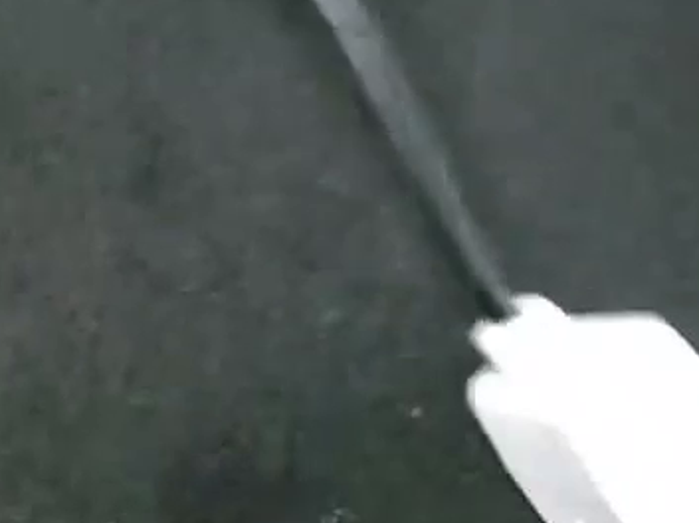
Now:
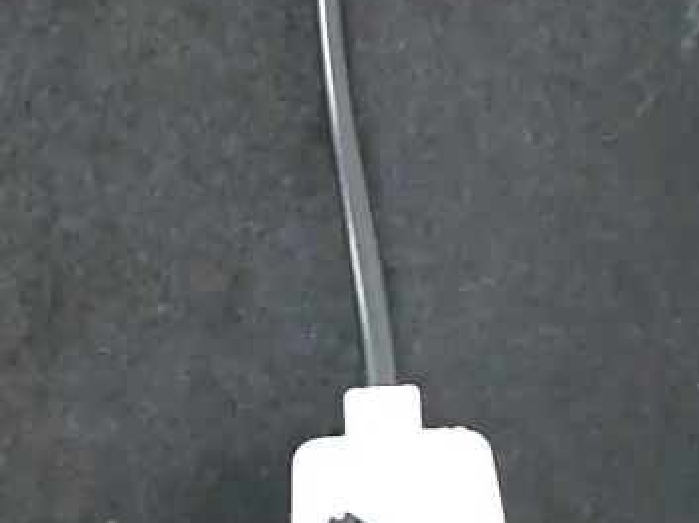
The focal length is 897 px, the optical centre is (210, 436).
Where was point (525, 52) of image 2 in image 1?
out of view
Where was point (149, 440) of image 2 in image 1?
[74, 335]
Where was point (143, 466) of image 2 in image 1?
[70, 365]
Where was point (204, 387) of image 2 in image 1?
[135, 269]
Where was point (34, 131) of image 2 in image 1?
out of view
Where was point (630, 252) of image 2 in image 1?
[645, 80]
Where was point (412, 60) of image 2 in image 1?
out of view
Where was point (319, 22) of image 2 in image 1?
out of view
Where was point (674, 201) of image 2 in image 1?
out of view
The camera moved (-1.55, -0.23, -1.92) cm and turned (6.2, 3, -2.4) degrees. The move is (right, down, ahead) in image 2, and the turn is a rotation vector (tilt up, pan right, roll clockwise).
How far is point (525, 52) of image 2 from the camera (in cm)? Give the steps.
Match in image 1: out of view, so can't triangulate
Estimated depth ≈ 15.2 cm
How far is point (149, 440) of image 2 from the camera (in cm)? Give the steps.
Match in image 1: (74, 335)
Lens distortion: small
Without the rotation = (74, 335) rotated by (-6.2, -3, 2.4) degrees = (29, 425)
Disparity in x = 29 − 149 = -120 px
Pixels from centre = 29 − 210 = -181 px
Depth = (focal length × move right − pixels from centre × move ahead) / disparity = (897 × (-1.55) − (-181) × (-1.92)) / (-120) = (-1390.35 − 347.52) / (-120) = -1737.87 / (-120) = 14.5 cm
